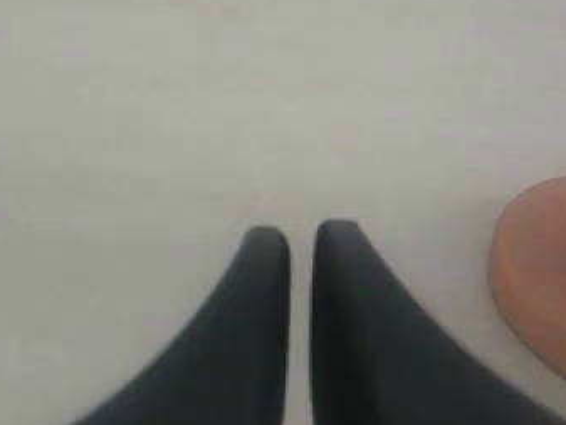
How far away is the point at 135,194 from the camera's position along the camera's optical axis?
42.2 cm

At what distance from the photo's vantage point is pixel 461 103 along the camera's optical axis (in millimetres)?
496

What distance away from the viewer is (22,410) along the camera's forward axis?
1.065ft

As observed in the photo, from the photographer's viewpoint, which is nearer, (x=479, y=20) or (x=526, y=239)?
(x=526, y=239)

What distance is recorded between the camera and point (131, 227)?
1.323 feet

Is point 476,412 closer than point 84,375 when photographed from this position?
Yes

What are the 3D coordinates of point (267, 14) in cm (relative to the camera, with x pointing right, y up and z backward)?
(-1.1, 14.2, -58.2)

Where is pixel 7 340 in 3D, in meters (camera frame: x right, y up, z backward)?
(-0.112, -0.051, -0.350)

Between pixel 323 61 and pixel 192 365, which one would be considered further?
pixel 323 61

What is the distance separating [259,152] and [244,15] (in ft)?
0.546

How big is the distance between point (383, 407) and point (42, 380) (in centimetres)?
28.6

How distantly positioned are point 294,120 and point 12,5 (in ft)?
0.798

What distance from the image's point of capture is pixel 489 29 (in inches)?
22.53

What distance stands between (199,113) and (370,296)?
15.60 inches

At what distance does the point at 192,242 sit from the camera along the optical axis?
0.396 meters

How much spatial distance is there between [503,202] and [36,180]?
23.9 cm

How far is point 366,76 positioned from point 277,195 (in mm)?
134

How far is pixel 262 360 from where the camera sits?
8.2 cm

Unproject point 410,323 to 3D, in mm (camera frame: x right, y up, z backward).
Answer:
(14, -12, -90)

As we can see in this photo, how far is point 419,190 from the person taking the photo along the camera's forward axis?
43.0 cm

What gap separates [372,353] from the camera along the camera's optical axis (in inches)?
3.25

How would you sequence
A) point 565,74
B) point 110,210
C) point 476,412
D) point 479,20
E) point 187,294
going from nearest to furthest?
point 476,412
point 187,294
point 110,210
point 565,74
point 479,20

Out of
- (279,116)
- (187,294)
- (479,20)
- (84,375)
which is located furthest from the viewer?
(479,20)
